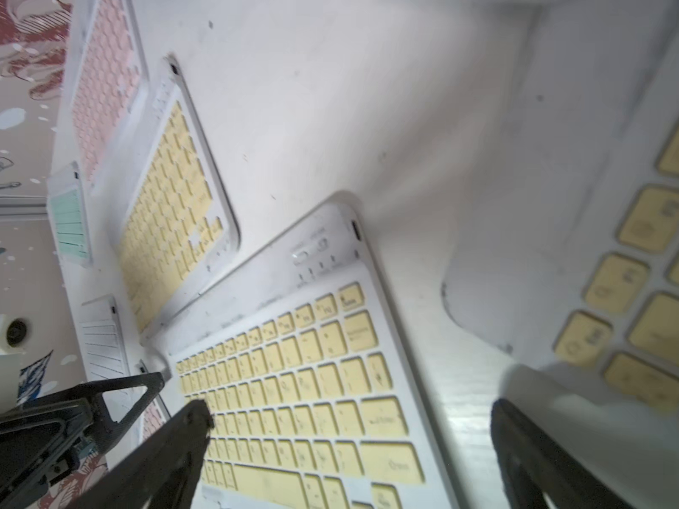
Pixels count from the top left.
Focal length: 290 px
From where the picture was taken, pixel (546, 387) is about 0.09 meters away.
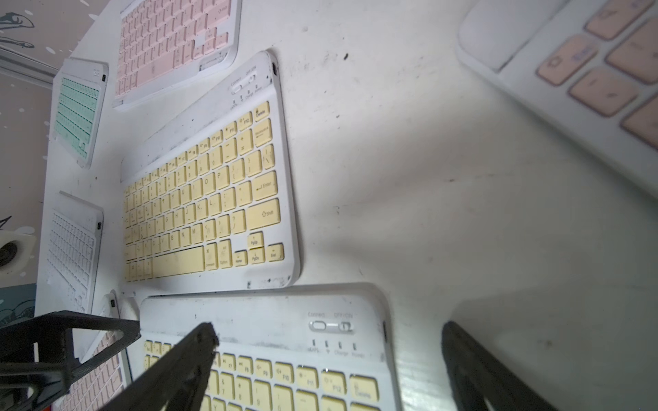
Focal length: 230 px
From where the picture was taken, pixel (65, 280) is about 0.37 meters away.
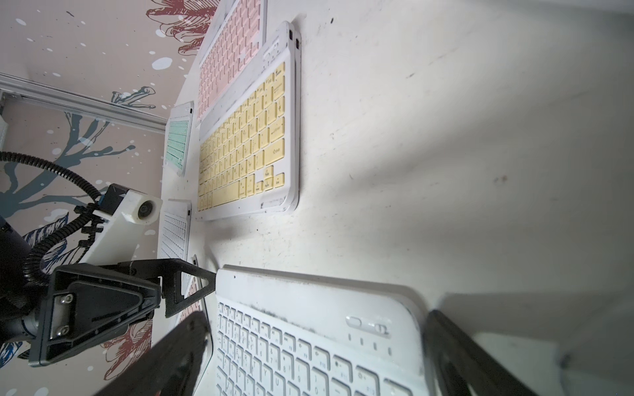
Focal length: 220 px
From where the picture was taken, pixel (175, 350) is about 0.07 meters away.
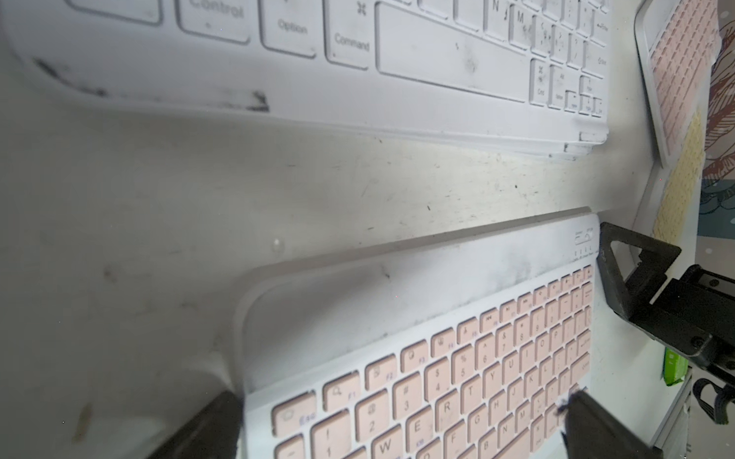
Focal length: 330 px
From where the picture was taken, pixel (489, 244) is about 0.15 meters away.
